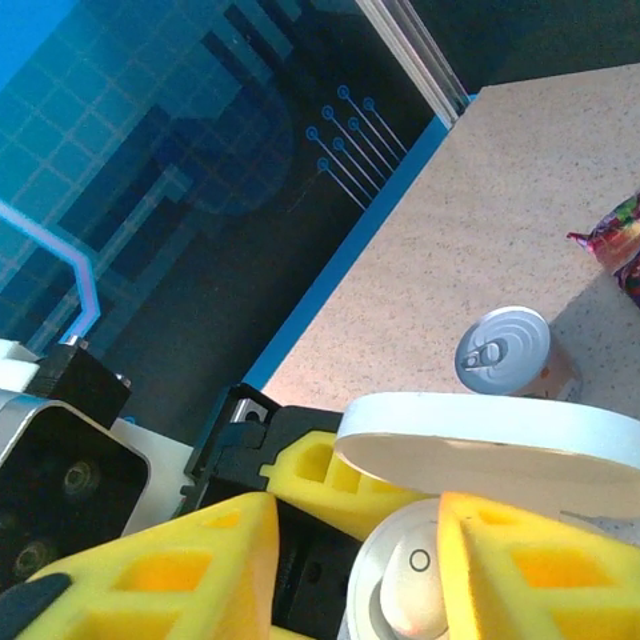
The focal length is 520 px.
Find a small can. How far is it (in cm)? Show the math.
Position in the image: (510, 354)
Endpoints: (457, 346), (569, 356)
Apparent size = √((569 - 457)² + (356 - 346)²) = 112 px
Physical size ≈ 8.1 cm
Distance from the camera = focal length × physical size / apparent size = 520 × 8.1 / 112 = 37.6 cm
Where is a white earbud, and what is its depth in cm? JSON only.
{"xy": [411, 587], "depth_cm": 10.2}
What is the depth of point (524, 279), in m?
0.49
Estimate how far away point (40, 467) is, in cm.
10.8
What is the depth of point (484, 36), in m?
0.66
